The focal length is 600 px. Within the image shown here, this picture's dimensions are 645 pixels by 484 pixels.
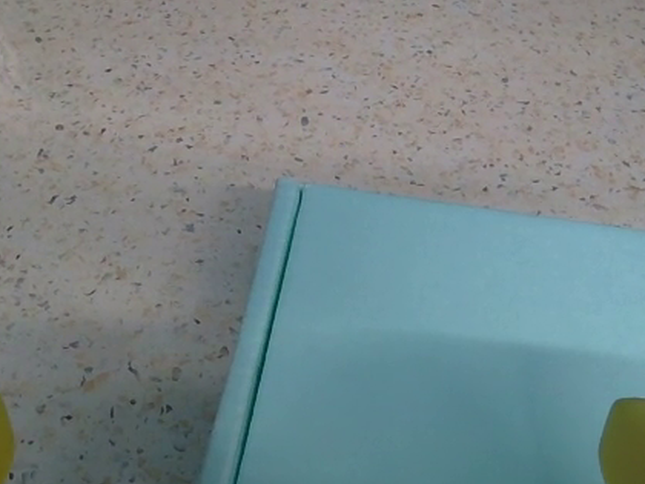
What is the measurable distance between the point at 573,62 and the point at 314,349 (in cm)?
21.7

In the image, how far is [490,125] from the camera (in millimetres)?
248

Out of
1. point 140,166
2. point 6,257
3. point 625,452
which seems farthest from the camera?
point 140,166

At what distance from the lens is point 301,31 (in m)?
0.285

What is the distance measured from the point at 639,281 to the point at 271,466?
10.0 centimetres

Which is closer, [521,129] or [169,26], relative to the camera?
[521,129]

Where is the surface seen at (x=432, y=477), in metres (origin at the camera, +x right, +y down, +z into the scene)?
(0.021, 0.045, 0.119)

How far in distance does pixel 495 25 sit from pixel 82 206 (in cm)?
21.6

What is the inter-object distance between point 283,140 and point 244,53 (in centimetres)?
6.3

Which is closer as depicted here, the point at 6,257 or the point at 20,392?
the point at 20,392

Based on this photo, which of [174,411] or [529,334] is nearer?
[529,334]

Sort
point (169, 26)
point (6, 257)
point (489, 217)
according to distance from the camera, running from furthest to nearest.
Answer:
1. point (169, 26)
2. point (6, 257)
3. point (489, 217)

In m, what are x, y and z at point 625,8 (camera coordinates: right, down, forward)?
(0.160, -0.123, 0.313)

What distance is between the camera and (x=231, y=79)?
0.850 ft

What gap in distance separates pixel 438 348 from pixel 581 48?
8.46 inches

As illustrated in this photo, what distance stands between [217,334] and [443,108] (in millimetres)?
139

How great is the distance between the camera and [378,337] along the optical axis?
0.451 ft

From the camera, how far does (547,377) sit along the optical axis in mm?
133

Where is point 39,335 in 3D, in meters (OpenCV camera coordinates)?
(-0.085, 0.028, 0.178)

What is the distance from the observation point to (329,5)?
30.1 cm

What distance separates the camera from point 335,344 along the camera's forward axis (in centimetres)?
13.6

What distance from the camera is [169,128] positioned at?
23.7 cm

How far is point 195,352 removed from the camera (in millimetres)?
178
